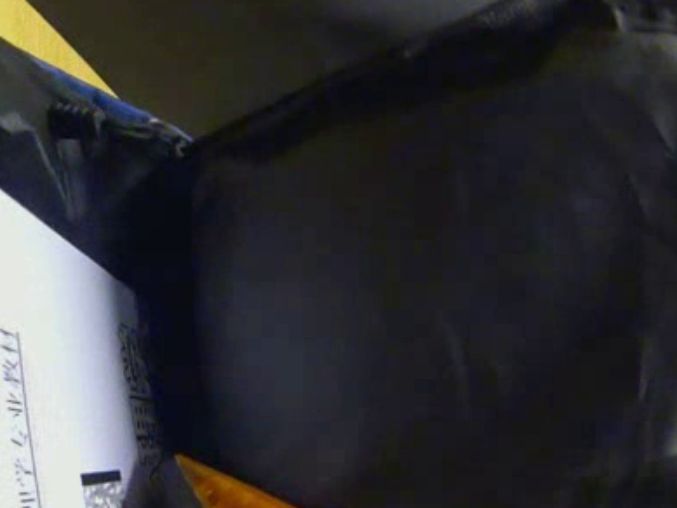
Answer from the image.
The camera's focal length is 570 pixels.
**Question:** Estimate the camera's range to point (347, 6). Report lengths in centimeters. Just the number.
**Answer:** 41.3

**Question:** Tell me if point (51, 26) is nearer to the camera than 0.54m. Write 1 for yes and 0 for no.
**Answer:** 1

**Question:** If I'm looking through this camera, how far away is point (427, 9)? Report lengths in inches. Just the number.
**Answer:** 16.9

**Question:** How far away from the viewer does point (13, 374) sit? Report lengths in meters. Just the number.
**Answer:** 0.084

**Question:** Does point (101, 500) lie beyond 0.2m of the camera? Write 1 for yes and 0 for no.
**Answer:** 0

